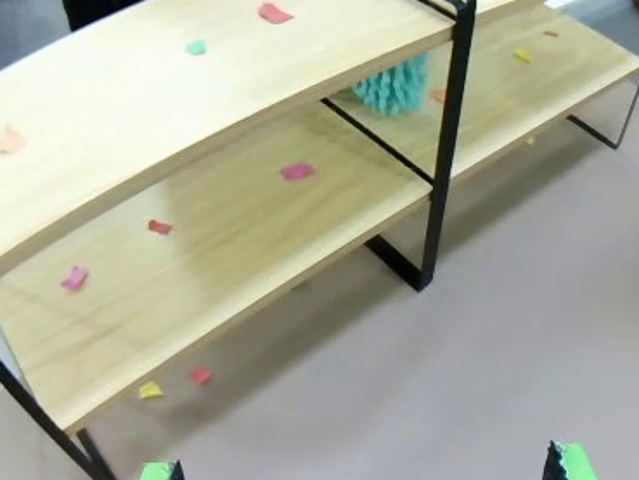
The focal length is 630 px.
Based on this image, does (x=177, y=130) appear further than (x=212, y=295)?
No

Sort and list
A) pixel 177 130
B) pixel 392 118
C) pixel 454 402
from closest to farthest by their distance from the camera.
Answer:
pixel 177 130
pixel 454 402
pixel 392 118

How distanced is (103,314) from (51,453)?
0.670 feet

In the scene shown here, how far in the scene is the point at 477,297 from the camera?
0.70m

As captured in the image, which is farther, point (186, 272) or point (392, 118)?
point (392, 118)

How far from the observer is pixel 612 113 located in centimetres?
92.1

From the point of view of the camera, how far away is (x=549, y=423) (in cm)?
59.6

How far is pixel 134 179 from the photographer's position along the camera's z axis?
35.7cm

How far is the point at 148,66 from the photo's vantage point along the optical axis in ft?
1.39

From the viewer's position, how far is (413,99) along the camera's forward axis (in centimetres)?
66.1

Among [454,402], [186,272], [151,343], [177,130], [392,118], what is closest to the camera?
[177,130]

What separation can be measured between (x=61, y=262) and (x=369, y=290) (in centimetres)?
34.1

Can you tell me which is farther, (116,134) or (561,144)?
(561,144)

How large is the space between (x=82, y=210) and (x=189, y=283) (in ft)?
0.62

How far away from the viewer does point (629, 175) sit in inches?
32.66

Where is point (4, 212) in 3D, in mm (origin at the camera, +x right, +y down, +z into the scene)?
(-188, -20, 343)

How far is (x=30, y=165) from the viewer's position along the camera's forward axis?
367 millimetres

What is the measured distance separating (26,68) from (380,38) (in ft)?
0.88

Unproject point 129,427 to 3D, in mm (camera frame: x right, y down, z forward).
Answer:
(-200, 189, 611)

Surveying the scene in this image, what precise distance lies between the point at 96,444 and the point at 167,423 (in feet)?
0.26

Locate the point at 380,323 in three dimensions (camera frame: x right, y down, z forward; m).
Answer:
(0.066, 0.091, 0.684)

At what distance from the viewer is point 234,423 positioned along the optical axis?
2.005 feet

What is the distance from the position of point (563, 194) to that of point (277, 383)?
0.46 metres
